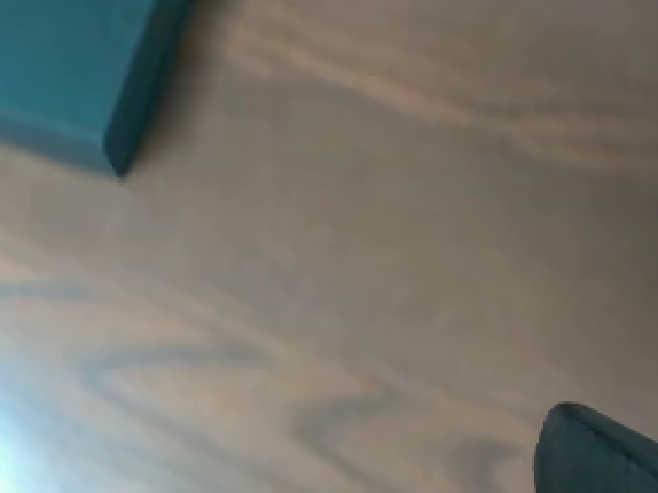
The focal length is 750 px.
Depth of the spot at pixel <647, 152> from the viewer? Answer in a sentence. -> The camera is 20.6 inches from the spot at pixel <647, 152>.
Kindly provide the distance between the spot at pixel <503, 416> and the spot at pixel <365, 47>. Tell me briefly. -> Around 9.8 inches.
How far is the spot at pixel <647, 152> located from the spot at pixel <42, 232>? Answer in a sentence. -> That's roughly 15.4 inches.
